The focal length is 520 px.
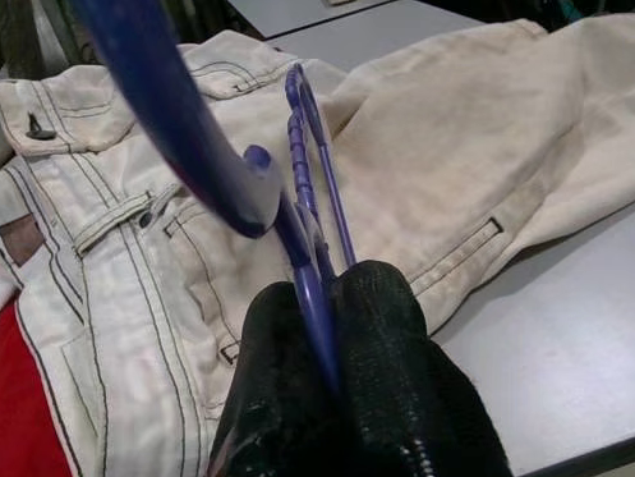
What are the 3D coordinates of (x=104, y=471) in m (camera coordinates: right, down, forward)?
(-0.070, 0.077, 0.165)

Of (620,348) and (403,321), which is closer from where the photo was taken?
(403,321)

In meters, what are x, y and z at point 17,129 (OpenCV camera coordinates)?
(-0.181, -0.065, 0.306)

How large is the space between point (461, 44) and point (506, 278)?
10.03 inches

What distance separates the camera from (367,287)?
82 millimetres

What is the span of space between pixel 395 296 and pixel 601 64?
1.057 feet

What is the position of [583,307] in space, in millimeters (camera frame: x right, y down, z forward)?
(115, 30, 226)

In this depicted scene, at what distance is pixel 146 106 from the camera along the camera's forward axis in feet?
0.17

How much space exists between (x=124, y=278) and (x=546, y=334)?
186 millimetres

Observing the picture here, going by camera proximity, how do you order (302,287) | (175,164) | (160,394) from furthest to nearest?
(160,394) → (302,287) → (175,164)

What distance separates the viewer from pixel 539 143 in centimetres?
27.8

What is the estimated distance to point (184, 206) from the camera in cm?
24.8

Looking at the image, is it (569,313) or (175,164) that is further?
(569,313)

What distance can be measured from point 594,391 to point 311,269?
16.2 centimetres

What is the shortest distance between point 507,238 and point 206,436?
0.16 meters

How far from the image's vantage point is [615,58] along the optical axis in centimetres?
33.5

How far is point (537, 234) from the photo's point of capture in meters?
0.25

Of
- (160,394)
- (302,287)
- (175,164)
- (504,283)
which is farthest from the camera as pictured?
(504,283)

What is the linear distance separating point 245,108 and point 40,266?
0.15m

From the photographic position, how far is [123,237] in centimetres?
25.4

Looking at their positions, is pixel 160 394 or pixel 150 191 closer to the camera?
pixel 160 394

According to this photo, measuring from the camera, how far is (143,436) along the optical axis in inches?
6.69

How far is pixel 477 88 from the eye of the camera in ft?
0.99
